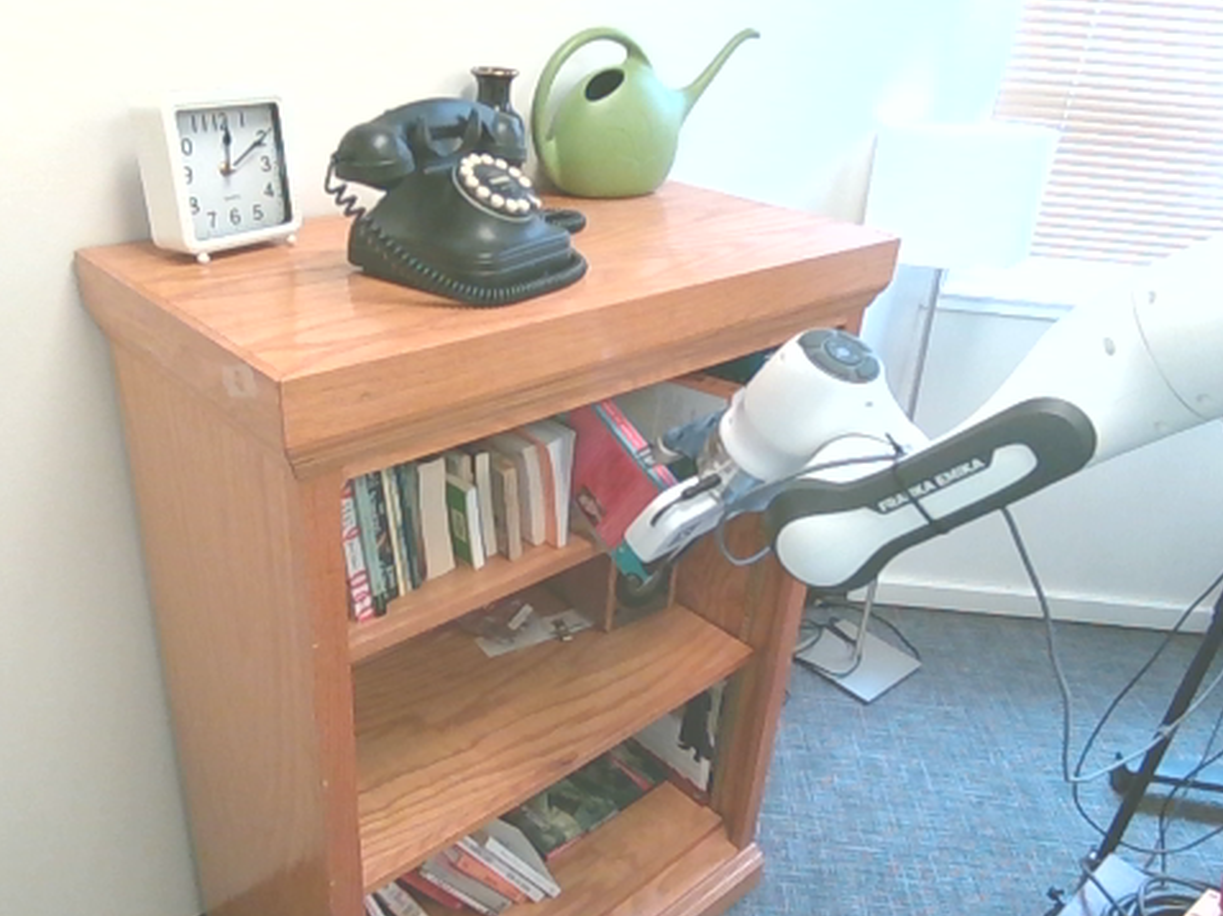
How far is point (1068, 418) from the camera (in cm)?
66.3
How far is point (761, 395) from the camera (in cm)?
85.7
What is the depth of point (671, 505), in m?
0.90
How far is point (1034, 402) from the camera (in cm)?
67.5
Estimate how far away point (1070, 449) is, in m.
0.67
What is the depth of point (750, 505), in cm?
92.9
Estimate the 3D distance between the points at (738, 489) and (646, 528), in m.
0.09
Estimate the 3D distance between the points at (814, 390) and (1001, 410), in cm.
15.7
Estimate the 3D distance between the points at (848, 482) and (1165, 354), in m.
0.22
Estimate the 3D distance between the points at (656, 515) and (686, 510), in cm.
2.8
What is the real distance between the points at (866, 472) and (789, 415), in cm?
7.8
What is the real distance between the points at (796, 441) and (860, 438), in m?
0.05
